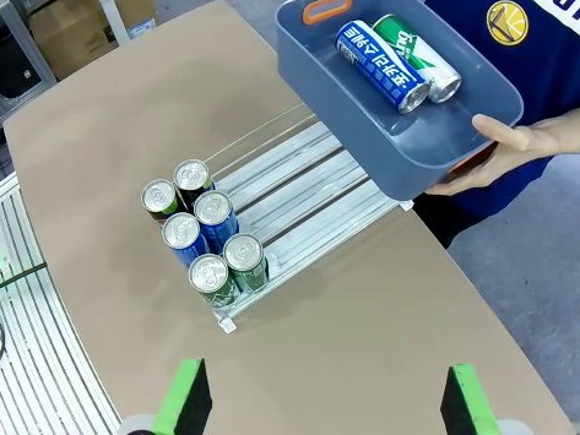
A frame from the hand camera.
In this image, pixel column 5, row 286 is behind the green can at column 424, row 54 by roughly 26.9 cm.
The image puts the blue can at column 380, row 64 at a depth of 51.7 cm.
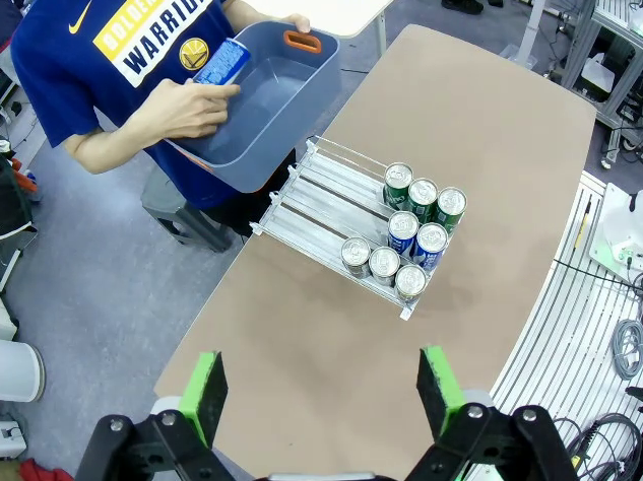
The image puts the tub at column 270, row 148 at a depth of 53.8 cm.
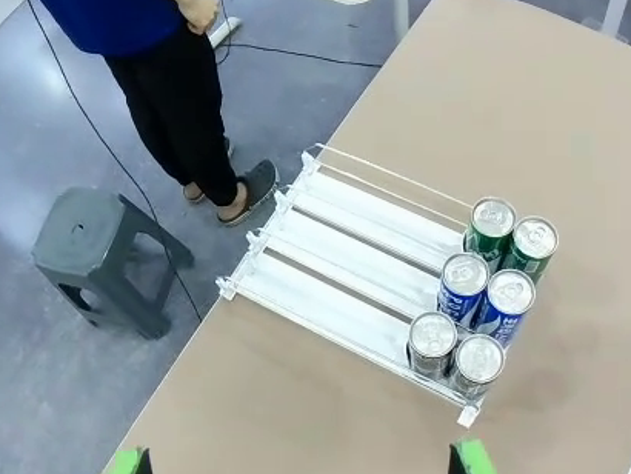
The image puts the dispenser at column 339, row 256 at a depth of 75.9 cm.
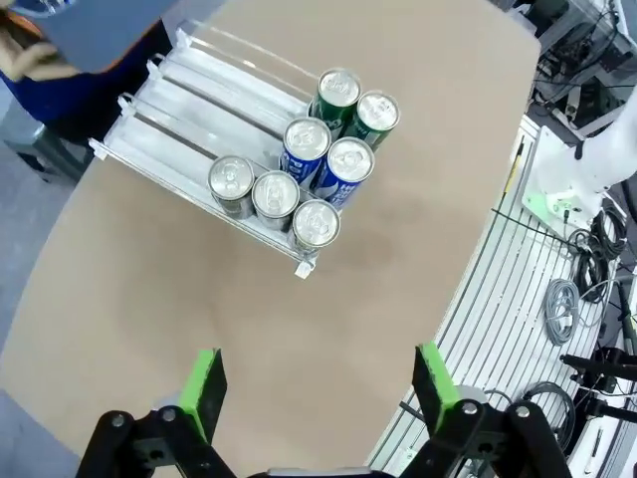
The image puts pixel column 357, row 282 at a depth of 51.3 cm.
